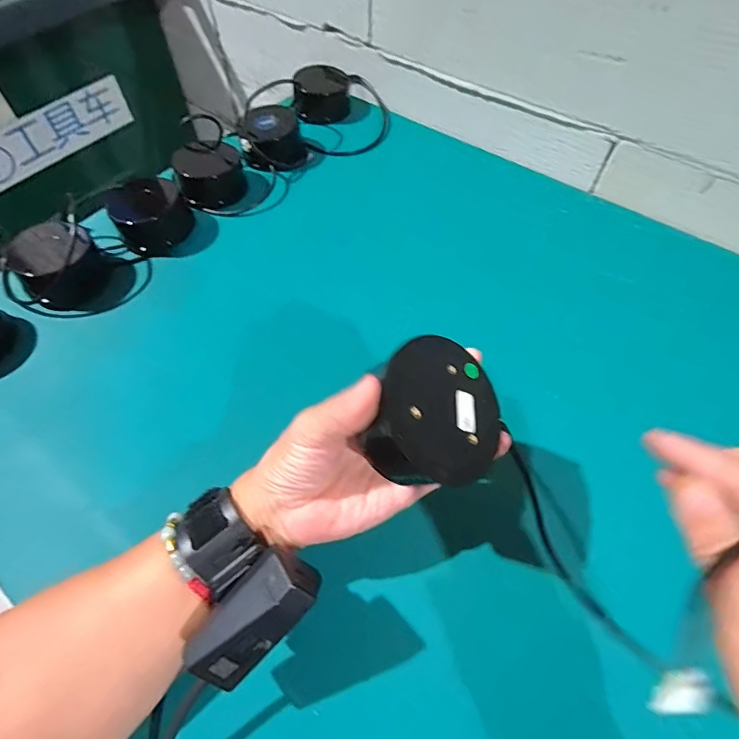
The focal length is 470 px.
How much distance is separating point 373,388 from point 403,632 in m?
0.167

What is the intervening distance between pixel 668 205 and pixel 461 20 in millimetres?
283

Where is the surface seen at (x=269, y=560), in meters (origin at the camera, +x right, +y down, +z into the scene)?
(-0.050, 0.094, 0.232)

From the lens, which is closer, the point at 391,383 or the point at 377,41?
the point at 391,383

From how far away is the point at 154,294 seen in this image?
1.460 ft

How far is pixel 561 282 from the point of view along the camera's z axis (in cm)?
47.9

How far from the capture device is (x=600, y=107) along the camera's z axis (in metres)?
0.459

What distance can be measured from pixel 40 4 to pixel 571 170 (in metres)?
0.673

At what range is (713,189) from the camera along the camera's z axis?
1.438ft

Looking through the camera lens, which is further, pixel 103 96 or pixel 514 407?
pixel 103 96

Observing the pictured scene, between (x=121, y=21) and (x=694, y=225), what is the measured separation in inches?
33.37

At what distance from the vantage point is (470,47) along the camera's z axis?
0.493 m

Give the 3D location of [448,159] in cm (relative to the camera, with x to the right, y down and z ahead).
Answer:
(9.1, -24.4, 54.4)

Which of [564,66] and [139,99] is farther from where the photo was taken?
[139,99]

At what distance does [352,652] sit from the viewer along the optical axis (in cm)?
28.0

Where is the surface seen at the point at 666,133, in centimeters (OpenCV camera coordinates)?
(27.6, -21.9, 43.6)

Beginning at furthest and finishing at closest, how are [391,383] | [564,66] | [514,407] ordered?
[564,66] > [514,407] > [391,383]

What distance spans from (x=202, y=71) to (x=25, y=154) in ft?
1.121

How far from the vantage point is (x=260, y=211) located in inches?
19.51

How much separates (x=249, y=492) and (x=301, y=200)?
13.86 inches

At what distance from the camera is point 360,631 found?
285mm

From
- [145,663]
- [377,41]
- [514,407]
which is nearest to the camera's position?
[145,663]

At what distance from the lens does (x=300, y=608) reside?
8.91 inches
